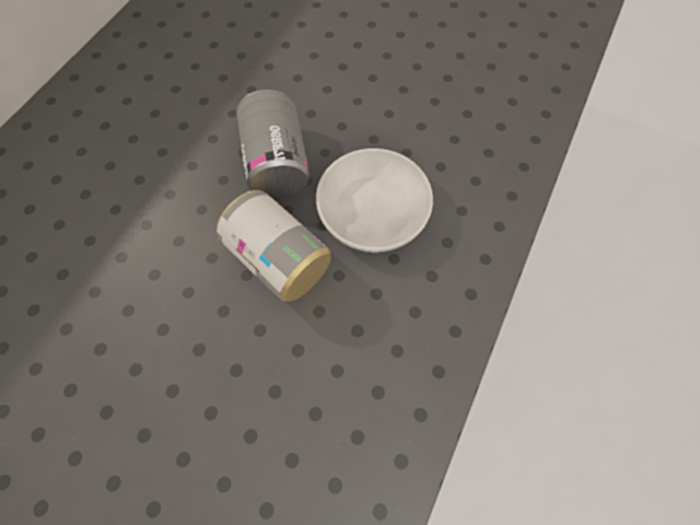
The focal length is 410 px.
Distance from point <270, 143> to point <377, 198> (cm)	14.5
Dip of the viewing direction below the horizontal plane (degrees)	68
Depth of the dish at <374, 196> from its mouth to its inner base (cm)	2.8
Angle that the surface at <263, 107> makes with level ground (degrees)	1
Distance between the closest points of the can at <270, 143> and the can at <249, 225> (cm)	1.5
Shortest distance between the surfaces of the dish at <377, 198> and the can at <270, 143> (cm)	1.4
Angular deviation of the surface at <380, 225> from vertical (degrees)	90
